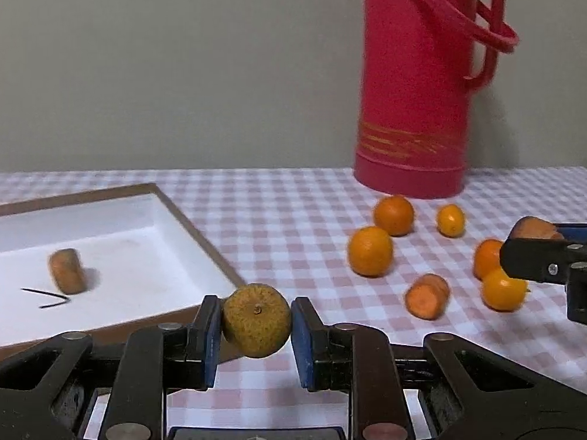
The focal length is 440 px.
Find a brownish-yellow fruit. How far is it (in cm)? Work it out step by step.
Pixel: (256, 320)
Opposite edges: (255, 283), (258, 358)
Size in the image = sqrt((258 - 255)**2 + (358 - 283)**2) = 75 px
Actual size ~ 2.6 cm
Depth = focal length * actual size / size in the image = 440 * 2.6 / 75 = 15.3 cm
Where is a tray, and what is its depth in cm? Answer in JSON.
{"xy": [164, 202], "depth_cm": 38.5}
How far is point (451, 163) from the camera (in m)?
0.502
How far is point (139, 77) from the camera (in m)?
0.597
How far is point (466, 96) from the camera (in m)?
0.479
